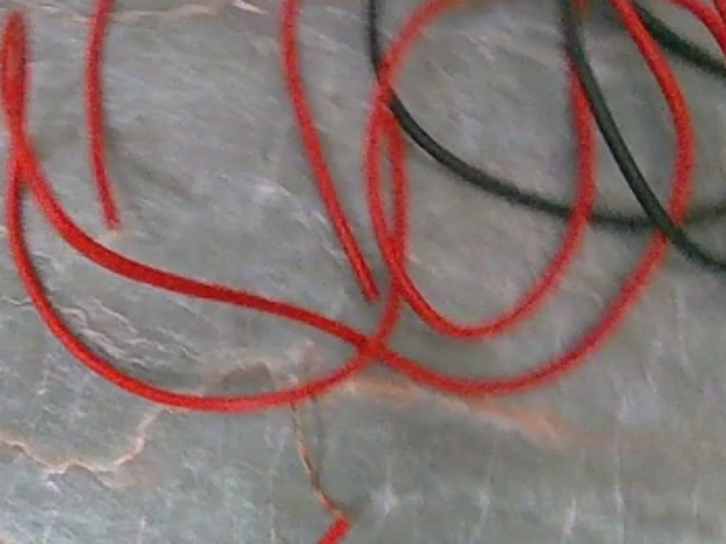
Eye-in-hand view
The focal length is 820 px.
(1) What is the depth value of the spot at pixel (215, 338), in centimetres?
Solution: 19.5 cm
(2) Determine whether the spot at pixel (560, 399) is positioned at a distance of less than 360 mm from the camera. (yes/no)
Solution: Yes
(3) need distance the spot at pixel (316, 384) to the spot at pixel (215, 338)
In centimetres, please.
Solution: 2.7 cm
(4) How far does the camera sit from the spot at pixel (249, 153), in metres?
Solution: 0.201 m
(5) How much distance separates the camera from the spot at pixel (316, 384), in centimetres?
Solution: 19.1 cm
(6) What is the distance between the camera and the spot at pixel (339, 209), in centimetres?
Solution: 19.4 cm
